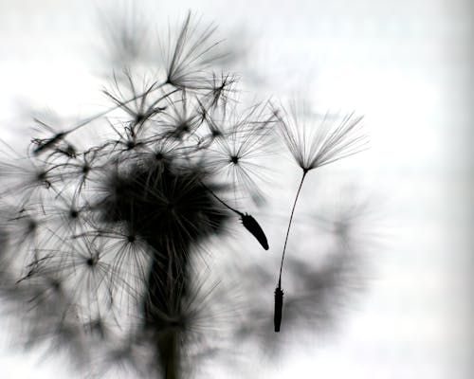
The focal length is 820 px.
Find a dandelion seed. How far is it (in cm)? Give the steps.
Position in the image: (316, 149)
Endpoints: (276, 331), (327, 115)
Span in pixels = √((327 - 276)² + (331 - 115)²) = 222 px
Actual span ≈ 1.7 cm
Distance from the camera = focal length × actual span / span in pixels = 820 × 1.7 / 222 = 6.3 cm
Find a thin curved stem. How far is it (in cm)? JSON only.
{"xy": [289, 225], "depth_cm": 5.9}
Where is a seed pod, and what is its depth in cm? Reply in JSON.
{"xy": [278, 308], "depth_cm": 5.9}
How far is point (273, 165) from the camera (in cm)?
6.1
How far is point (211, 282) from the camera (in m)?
0.060
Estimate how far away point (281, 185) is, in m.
0.061
